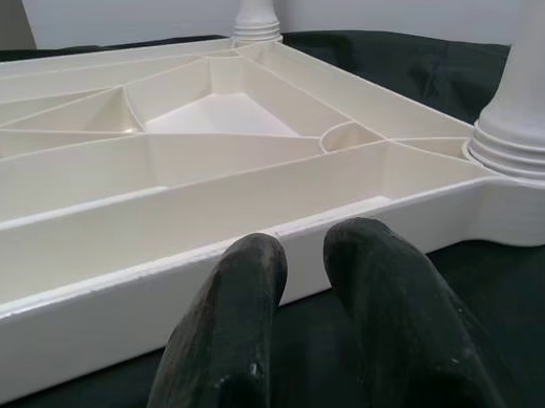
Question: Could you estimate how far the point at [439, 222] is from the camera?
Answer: 17.7 cm

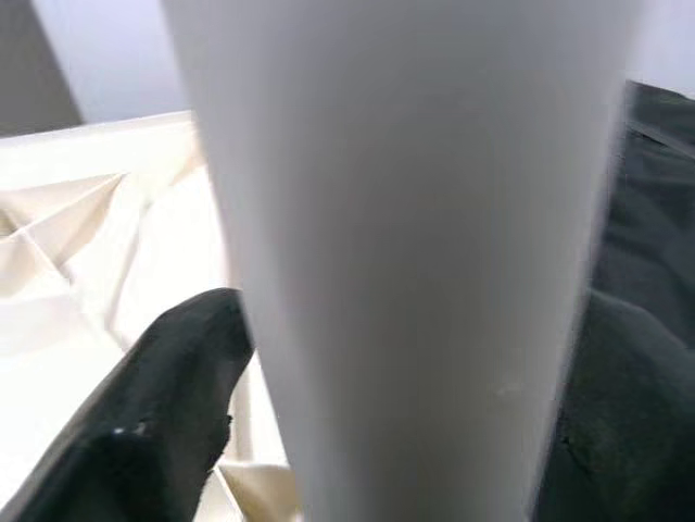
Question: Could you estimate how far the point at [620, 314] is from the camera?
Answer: 6.7 cm

